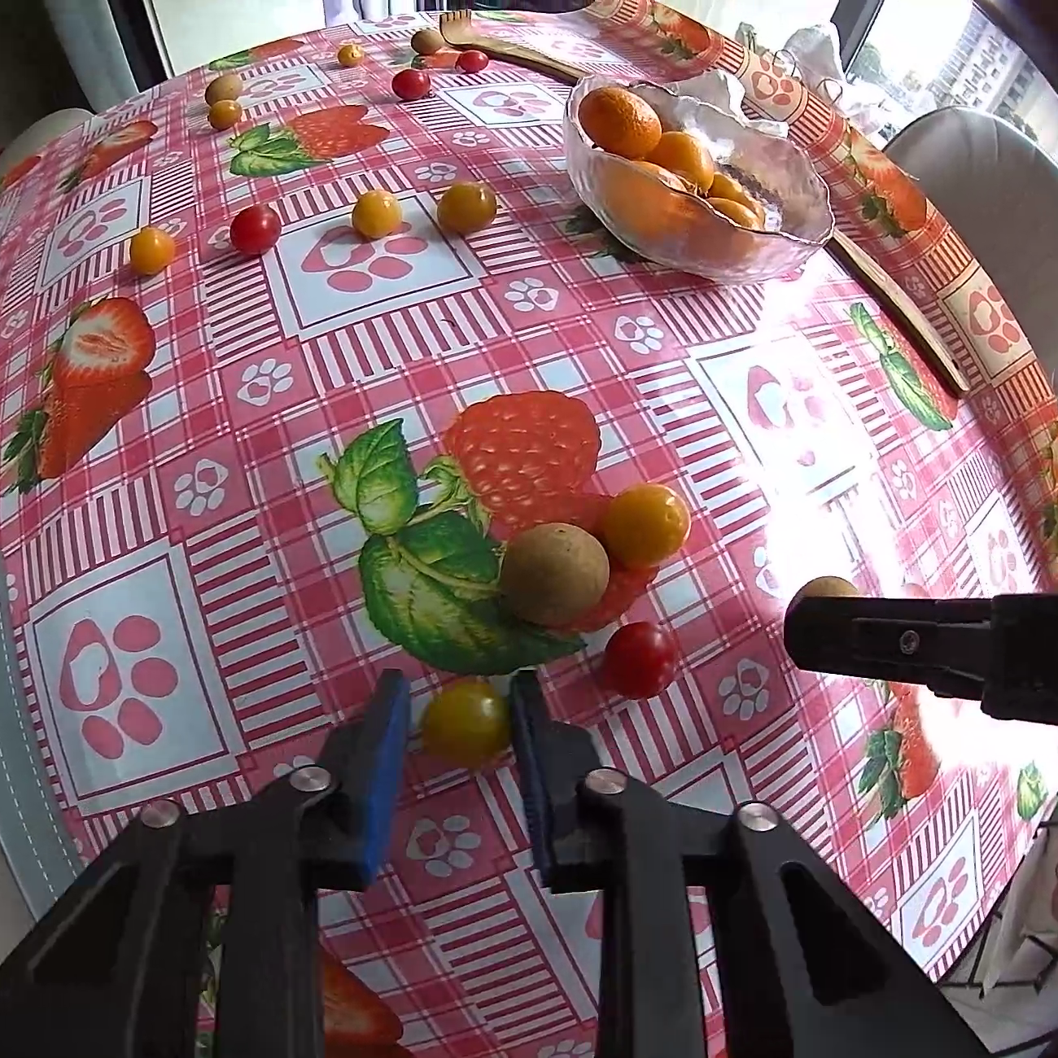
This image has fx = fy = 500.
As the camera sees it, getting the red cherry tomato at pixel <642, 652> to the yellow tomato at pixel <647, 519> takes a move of 3 mm to the right, 33 mm up and 5 mm forward.
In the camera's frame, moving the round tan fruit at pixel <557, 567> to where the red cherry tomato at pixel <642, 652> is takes 23 mm to the right, 21 mm down and 2 mm forward.
